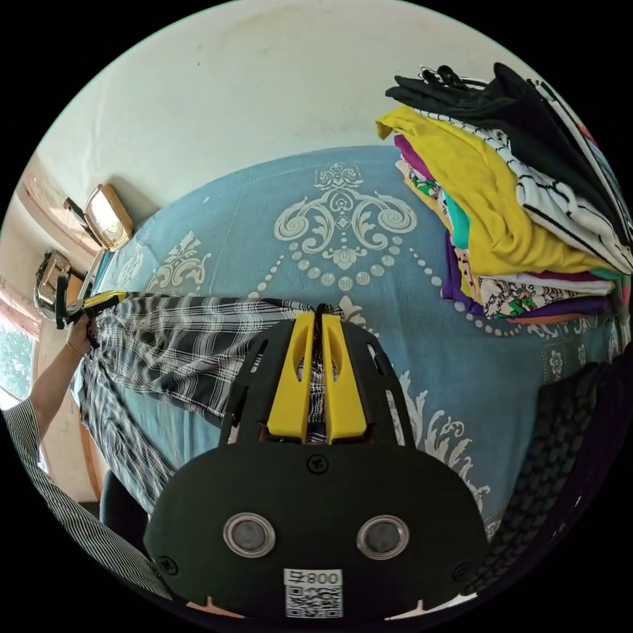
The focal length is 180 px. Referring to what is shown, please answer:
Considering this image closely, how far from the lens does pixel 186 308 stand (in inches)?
15.33

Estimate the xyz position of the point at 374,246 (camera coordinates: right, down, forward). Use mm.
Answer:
(110, -147, 329)

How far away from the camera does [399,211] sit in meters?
0.349

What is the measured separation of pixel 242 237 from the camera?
0.426 m

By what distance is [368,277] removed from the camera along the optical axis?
31.0cm

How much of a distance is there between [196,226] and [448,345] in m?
0.777

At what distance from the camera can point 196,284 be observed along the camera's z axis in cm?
41.5

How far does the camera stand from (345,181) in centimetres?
42.1

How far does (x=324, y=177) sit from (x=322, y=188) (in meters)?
0.066

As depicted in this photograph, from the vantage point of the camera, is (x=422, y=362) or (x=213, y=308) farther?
(x=213, y=308)

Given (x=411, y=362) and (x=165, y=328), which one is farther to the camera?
(x=165, y=328)

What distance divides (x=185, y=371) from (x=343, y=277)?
0.362 metres

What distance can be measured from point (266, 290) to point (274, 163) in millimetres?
594

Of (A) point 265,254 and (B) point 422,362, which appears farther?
(A) point 265,254

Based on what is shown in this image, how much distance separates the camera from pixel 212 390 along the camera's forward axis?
0.291 m

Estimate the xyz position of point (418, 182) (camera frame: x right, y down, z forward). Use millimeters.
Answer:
(219, -303, 296)

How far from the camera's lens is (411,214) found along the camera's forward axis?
0.340 meters

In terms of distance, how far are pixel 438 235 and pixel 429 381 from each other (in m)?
0.292

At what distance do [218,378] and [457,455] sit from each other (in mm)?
416

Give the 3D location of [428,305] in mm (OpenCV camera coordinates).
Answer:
(183, -29, 269)

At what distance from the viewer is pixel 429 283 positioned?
281 millimetres
